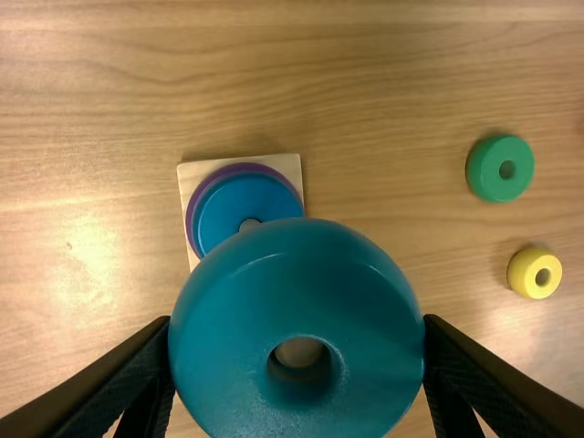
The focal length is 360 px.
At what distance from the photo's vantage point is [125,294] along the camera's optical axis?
0.26 m

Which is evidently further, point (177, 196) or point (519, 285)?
point (519, 285)

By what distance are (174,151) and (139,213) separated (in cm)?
5.0

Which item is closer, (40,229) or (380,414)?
(380,414)

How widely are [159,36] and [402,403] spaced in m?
0.25

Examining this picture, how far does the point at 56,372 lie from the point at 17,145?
161 mm

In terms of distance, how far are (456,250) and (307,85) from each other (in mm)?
196

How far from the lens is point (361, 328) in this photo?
0.257 ft

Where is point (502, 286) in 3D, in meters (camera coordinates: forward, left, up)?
(0.341, -0.200, -0.067)

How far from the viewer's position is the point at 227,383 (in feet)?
0.26

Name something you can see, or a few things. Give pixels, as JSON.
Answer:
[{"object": "teal ring", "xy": [229, 338]}]

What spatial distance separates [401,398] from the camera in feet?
0.27

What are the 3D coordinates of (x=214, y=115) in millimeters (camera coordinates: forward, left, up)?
(249, 56, 71)

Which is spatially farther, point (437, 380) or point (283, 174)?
point (283, 174)

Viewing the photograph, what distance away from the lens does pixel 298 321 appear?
7.7 cm

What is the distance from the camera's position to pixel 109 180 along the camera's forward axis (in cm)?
24.1

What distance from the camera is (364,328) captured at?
0.08 meters

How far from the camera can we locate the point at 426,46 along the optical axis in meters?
0.28
